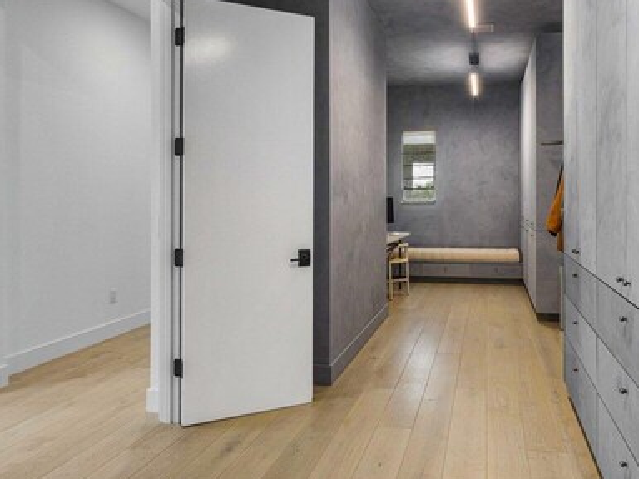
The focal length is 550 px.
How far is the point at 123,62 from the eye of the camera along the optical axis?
560 cm

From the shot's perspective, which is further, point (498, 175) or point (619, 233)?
point (498, 175)

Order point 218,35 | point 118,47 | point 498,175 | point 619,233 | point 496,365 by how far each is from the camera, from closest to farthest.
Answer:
1. point 619,233
2. point 218,35
3. point 496,365
4. point 118,47
5. point 498,175

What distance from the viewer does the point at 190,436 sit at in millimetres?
3152

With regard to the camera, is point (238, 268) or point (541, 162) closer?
point (238, 268)

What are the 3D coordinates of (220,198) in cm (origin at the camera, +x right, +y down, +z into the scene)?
(-55, -24, 327)

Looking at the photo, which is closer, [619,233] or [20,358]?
[619,233]

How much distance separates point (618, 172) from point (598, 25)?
77 cm

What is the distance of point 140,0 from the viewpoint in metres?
5.28

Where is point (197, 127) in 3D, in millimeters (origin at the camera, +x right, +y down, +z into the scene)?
(-672, -637, 3208)

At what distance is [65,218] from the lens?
4.96 metres

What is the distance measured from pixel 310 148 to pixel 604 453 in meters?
2.30

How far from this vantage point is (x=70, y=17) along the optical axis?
4909 millimetres

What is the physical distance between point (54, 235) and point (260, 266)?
230 centimetres

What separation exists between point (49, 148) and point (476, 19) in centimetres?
396

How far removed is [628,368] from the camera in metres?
1.88

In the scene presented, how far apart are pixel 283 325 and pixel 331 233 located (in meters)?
0.78

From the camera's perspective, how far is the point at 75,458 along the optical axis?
298 centimetres

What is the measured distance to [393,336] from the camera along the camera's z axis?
5.11 meters

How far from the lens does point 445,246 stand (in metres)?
8.64

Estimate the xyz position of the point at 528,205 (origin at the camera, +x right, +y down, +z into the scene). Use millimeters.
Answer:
(2599, -425, 6561)

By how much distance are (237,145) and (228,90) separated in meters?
0.32

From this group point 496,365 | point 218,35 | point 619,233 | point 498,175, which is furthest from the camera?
point 498,175
